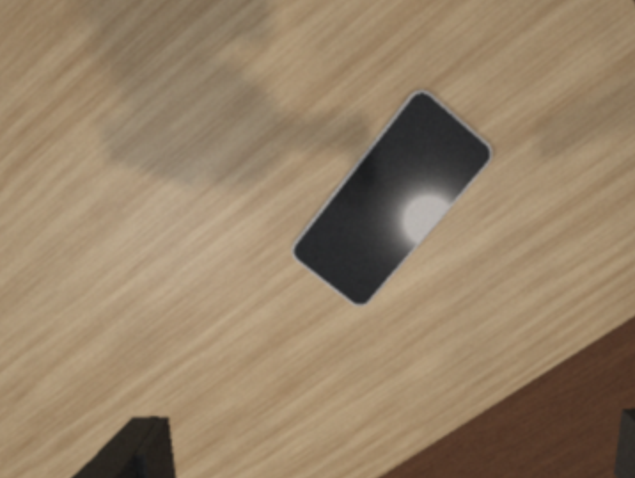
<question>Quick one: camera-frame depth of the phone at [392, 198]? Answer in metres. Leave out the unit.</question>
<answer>0.38</answer>
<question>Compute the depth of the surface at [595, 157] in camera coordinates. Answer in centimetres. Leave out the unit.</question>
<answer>37</answer>
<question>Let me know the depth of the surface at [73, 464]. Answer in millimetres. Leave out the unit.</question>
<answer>445</answer>
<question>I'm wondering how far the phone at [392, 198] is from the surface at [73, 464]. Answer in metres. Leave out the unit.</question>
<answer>0.36</answer>
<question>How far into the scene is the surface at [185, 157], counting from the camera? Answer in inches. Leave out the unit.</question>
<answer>15</answer>
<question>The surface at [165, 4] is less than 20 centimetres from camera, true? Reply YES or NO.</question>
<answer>NO</answer>
